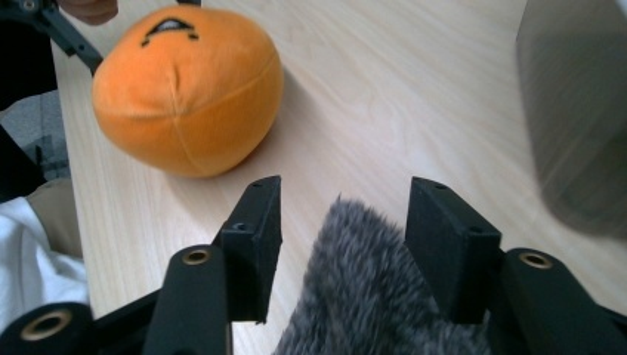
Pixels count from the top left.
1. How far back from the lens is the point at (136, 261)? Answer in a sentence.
The camera sees the point at (136, 261) at a depth of 21.9 centimetres.
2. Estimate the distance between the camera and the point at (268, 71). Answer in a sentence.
The camera is separated from the point at (268, 71) by 20.9 centimetres.
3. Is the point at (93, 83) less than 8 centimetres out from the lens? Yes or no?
no
